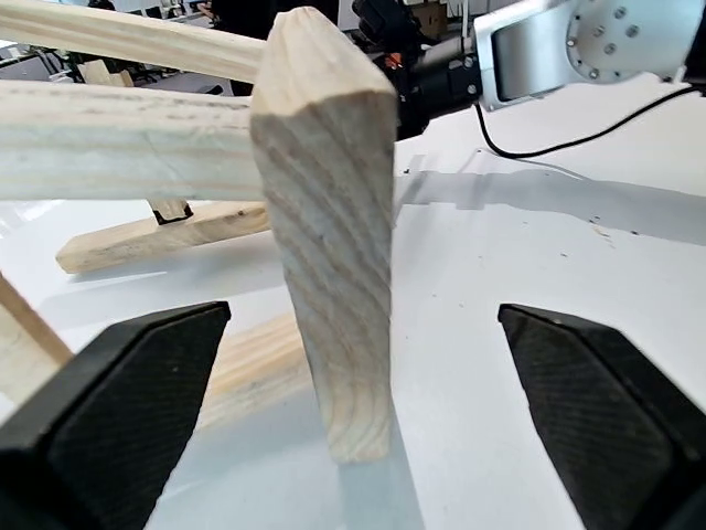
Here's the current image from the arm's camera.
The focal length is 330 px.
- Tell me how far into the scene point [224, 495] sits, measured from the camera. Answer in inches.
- 5.6 in
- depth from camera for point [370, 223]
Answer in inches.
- 2.8 in
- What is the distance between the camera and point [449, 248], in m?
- 0.250 m
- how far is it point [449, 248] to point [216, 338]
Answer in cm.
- 19.5 cm
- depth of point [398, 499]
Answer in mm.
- 131 mm
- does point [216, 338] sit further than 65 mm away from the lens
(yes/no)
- yes
